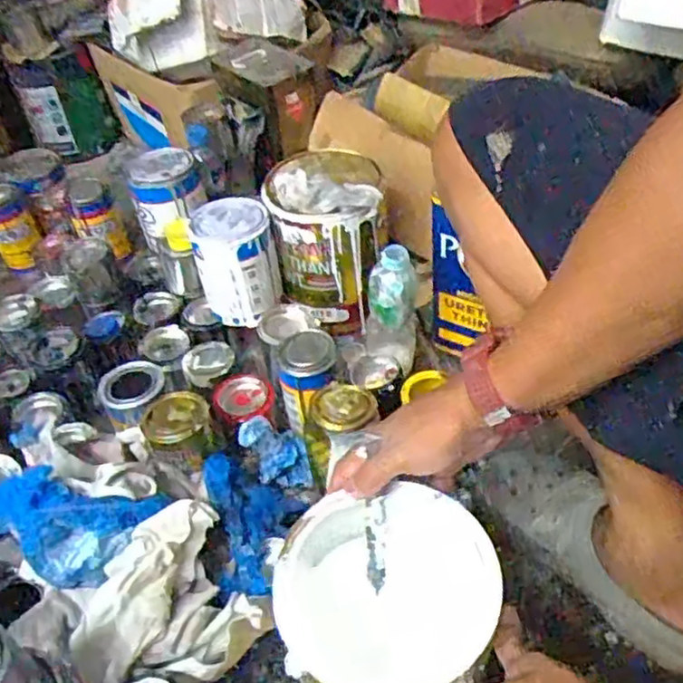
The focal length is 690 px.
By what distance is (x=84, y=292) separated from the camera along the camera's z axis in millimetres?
972

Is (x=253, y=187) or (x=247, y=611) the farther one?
(x=253, y=187)

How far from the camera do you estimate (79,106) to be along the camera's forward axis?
4.319ft

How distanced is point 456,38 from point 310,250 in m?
0.581

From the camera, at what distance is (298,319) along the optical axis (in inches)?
35.45

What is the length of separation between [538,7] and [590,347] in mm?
1031

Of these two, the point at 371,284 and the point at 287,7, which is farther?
the point at 287,7

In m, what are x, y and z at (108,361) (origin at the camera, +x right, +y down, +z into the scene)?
(-0.299, 0.026, 0.884)

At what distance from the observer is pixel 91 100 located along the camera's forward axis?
1325 mm

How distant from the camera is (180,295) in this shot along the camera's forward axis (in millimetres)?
973

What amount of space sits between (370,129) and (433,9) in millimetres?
320

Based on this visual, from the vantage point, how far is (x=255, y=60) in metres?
1.067

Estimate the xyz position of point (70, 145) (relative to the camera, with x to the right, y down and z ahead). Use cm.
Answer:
(-52.4, -37.9, 133.4)

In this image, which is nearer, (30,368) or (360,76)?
(30,368)

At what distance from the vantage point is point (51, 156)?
124.1 cm

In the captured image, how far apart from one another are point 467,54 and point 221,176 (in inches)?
20.20

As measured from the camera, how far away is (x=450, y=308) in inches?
35.12

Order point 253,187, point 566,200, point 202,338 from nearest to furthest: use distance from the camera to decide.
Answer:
1. point 566,200
2. point 202,338
3. point 253,187

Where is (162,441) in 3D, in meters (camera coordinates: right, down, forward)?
(-0.185, 0.104, 0.714)

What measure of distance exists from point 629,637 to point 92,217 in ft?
2.964

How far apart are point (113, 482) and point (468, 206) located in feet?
1.354

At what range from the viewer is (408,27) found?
124.9 centimetres

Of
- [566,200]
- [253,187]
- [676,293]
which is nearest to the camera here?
[676,293]
